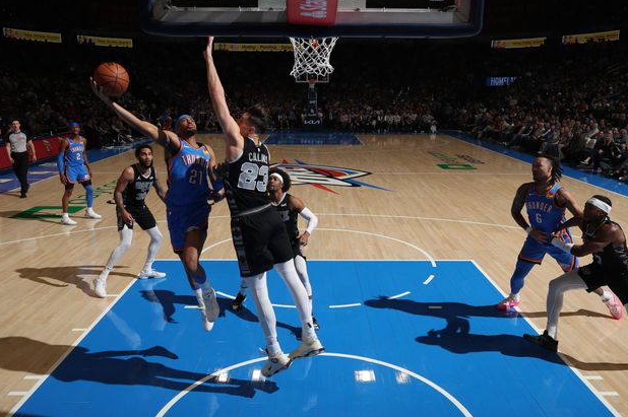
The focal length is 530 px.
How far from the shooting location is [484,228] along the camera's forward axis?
9705 millimetres

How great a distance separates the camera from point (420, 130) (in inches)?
1199

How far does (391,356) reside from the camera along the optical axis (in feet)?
16.2

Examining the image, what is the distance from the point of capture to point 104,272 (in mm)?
6476

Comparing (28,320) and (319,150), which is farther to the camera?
(319,150)

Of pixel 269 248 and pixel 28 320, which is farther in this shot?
pixel 28 320

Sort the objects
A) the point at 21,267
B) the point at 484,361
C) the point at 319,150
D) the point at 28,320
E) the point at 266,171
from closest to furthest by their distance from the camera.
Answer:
the point at 266,171
the point at 484,361
the point at 28,320
the point at 21,267
the point at 319,150

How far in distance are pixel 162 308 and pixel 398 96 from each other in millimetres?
31661

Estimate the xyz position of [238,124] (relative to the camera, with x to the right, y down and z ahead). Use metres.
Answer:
(-0.61, -0.68, 4.22)

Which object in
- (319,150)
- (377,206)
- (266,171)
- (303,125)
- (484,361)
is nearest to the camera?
(266,171)

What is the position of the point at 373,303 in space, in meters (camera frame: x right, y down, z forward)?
(0.69, 1.11, 6.17)

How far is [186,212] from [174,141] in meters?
0.71

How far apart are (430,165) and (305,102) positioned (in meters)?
18.1

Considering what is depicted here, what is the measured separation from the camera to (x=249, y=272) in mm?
4025

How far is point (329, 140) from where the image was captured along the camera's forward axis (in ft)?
83.0

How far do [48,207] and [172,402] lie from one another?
8.49m

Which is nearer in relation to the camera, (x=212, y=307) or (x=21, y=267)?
(x=212, y=307)

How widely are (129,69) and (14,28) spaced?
275 inches

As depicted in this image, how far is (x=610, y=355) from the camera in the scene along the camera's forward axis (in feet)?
16.3

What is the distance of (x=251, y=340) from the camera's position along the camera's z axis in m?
5.24

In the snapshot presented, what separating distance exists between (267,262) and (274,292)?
8.06 feet

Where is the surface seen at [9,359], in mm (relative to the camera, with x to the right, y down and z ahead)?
(-2789, 1386, 4851)

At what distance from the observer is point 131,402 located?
4199 millimetres
